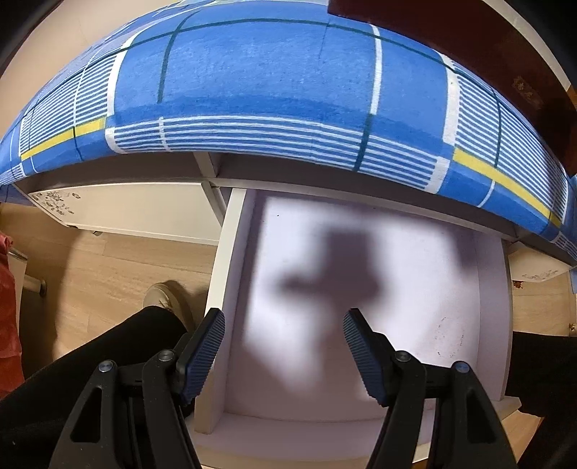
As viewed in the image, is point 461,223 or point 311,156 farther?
point 461,223

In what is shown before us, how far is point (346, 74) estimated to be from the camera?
0.06 metres

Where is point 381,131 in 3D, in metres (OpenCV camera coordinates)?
(0.039, -0.049, 0.074)

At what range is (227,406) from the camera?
0.24m

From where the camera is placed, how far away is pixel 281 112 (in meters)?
0.07

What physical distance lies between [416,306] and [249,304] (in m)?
0.25

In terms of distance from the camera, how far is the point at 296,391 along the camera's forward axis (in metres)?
0.26

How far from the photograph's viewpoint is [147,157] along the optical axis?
0.700 ft

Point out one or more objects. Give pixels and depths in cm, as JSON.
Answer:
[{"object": "white drawer", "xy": [324, 367], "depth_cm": 27.0}, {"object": "bed", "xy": [273, 83], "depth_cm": 6.8}]

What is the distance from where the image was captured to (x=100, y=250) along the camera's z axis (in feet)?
1.47

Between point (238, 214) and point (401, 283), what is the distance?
0.25m

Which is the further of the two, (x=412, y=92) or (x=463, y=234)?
(x=463, y=234)

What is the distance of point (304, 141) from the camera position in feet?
0.28

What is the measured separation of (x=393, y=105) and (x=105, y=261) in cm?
64.0

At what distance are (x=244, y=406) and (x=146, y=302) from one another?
0.29 m

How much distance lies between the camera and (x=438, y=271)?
1.003ft

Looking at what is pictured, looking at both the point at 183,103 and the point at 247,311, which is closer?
the point at 183,103

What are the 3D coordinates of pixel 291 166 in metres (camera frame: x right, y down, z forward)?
(0.007, -0.094, 0.232)
